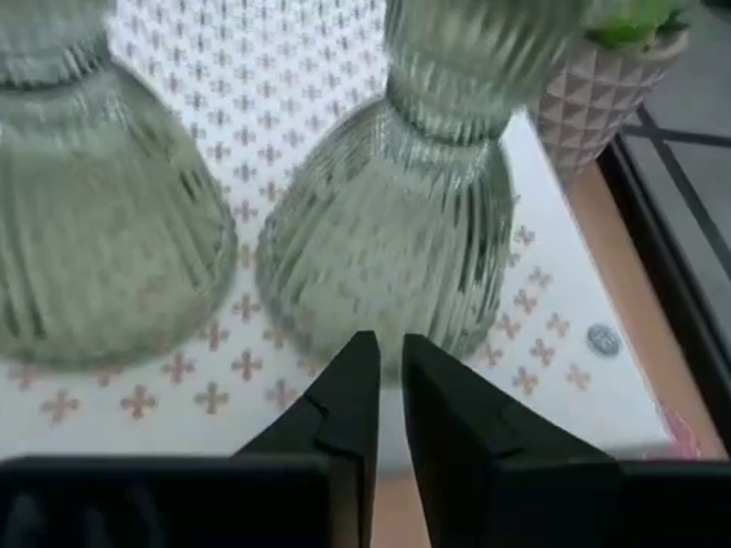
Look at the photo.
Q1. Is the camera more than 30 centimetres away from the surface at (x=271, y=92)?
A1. No.

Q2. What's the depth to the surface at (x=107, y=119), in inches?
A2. Approx. 3.7 inches.

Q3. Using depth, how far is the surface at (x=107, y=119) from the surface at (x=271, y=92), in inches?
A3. Approx. 3.5 inches.

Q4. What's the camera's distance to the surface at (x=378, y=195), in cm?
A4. Approx. 10.8 centimetres.

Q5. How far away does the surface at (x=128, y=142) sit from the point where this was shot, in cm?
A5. Approx. 9.9 centimetres.

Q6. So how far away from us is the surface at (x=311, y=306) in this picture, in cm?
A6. Approx. 12.1 centimetres.

